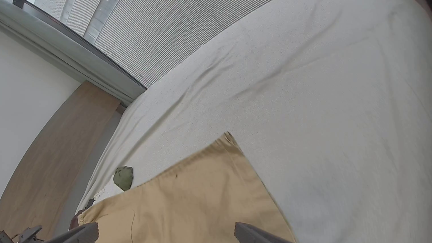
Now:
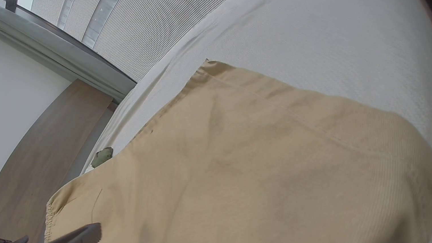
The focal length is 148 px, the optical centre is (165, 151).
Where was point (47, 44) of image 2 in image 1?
[56, 45]
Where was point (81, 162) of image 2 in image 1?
[91, 164]
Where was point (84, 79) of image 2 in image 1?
[92, 81]
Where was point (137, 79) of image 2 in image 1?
[144, 82]
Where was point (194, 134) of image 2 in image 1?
[212, 204]
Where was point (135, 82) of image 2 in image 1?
[143, 88]
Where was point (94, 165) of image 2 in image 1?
[119, 184]
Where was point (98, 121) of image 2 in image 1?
[107, 124]
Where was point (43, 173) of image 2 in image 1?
[56, 174]
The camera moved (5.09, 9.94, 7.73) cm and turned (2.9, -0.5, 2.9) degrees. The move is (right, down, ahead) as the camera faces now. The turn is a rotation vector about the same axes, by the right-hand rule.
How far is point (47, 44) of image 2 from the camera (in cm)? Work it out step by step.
Match in image 1: (56, 45)
Lens distortion: too large to triangulate
Depth by eye ~ 80.7 cm
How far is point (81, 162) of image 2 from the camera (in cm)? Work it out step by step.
Match in image 1: (91, 164)
Lens distortion: too large to triangulate
Depth by eye ~ 93.2 cm
